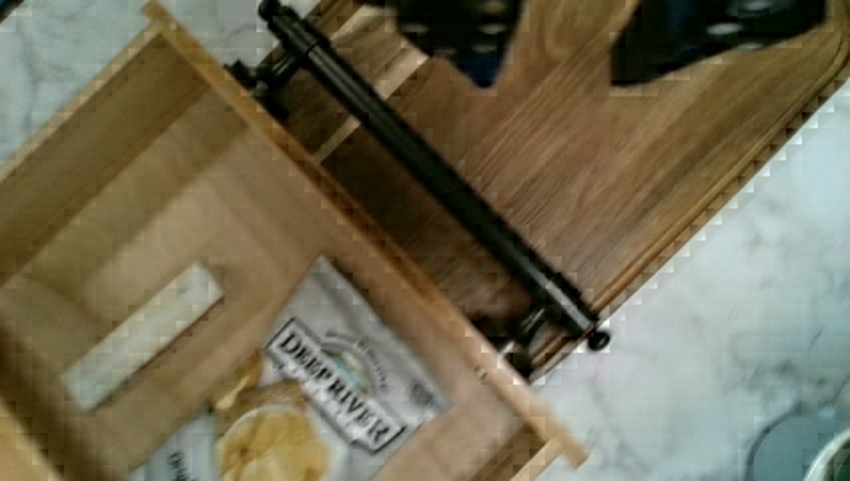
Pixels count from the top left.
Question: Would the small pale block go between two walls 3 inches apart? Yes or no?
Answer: Yes

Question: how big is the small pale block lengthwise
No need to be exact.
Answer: Approx. 5 inches

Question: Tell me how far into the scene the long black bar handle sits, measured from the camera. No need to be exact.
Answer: Approx. 15 inches

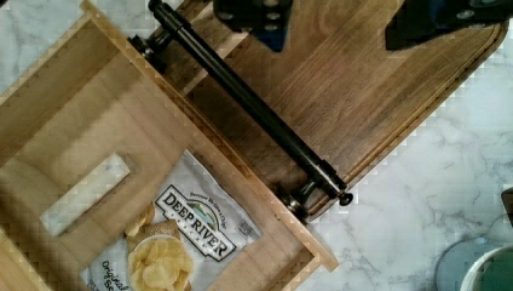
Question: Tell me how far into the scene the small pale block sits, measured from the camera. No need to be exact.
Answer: Approx. 16 inches

